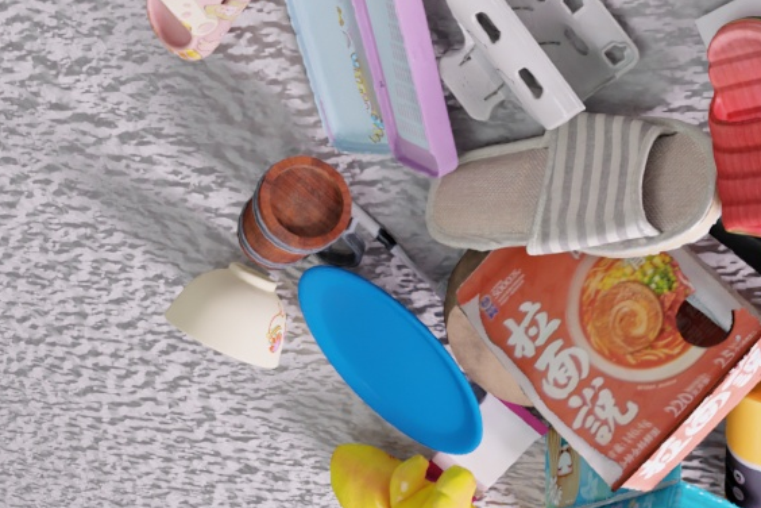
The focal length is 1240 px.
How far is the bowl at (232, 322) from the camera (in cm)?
119.9
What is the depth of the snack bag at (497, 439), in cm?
121.4
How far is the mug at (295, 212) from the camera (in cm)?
108.7
